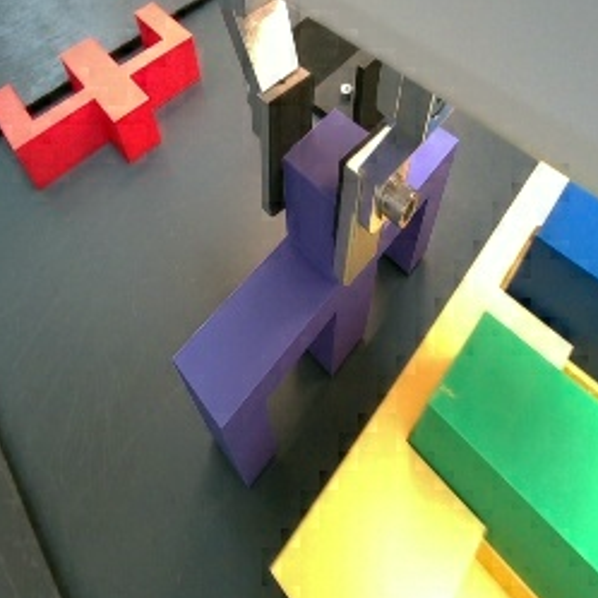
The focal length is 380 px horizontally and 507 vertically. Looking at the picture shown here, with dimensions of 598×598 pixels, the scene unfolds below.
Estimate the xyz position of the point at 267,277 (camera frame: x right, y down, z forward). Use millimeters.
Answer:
(-13, -7, 154)

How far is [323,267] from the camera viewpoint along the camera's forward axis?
0.153 metres

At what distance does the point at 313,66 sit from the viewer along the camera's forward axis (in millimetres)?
317

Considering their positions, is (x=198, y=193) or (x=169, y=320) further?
(x=198, y=193)

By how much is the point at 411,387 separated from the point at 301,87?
96 mm

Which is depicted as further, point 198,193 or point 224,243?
point 198,193

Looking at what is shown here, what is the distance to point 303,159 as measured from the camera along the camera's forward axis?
14.0cm

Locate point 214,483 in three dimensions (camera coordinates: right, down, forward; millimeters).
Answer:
(-43, 71, 190)

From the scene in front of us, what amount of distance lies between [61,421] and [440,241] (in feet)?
0.808

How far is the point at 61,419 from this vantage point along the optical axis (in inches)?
8.15

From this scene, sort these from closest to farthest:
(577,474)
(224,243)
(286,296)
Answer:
(577,474)
(286,296)
(224,243)

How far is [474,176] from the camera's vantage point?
0.912ft

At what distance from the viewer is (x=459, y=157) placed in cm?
28.7

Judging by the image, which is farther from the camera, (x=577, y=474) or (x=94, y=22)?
(x=94, y=22)

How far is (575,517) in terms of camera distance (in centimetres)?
10.5

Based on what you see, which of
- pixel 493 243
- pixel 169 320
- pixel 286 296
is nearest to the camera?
pixel 286 296

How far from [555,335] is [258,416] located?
0.419 ft

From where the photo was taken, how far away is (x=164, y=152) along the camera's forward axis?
0.301 metres

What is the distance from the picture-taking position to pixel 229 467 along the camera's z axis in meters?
0.194

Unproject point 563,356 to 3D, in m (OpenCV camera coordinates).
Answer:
(0.109, 0.018, 0.156)

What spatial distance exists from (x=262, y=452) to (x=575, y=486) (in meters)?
0.120

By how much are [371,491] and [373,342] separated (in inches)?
3.74

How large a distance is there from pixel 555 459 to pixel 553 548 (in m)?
0.019
